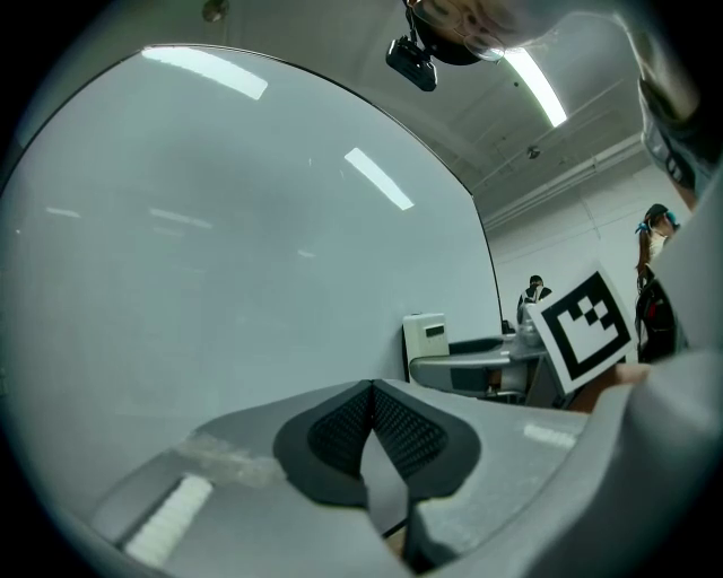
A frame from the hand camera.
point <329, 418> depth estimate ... 0.066 m
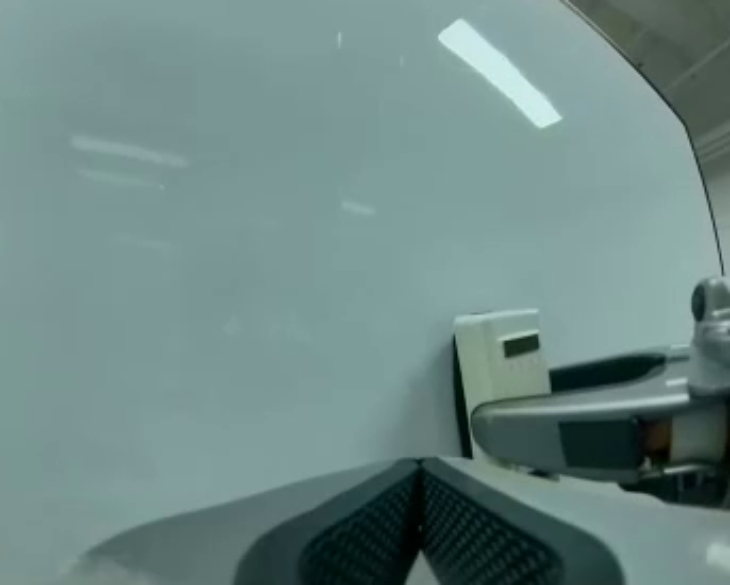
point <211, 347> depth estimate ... 0.162 m
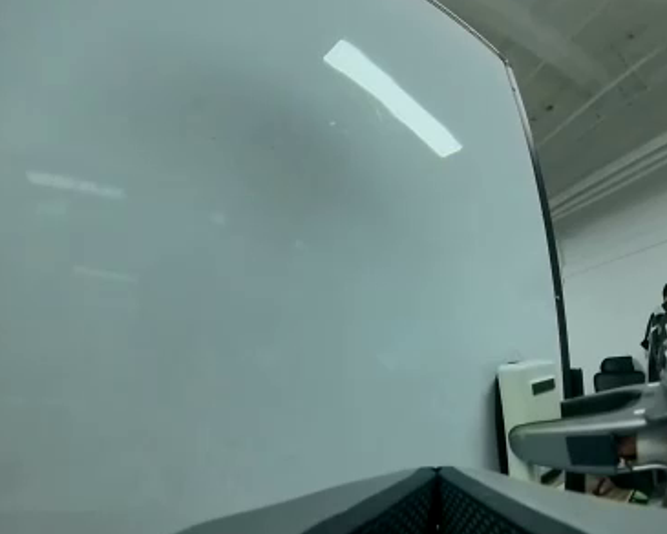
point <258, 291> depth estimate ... 0.172 m
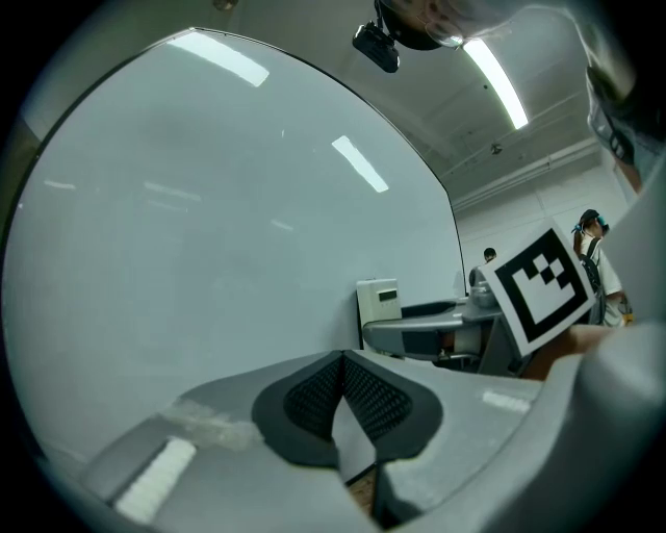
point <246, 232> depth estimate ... 0.135 m
